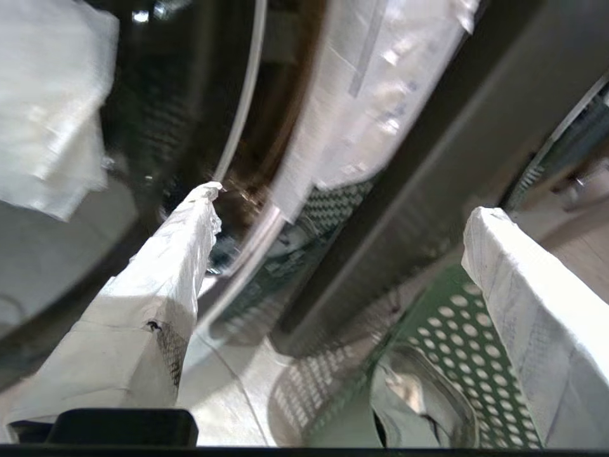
The estimated depth of the point at 582,52 from the camera is 22cm.
Looking through the camera, the point at 540,46 is about 21cm away.
The range from the camera to the point at 534,68 is 22cm.
From the lens, the point at 464,77 is about 22cm away.
From the viewpoint of this photo, the point at 498,38 is 20cm away.
The actual distance between the point at 464,77 and the point at 540,46 is close to 4cm.
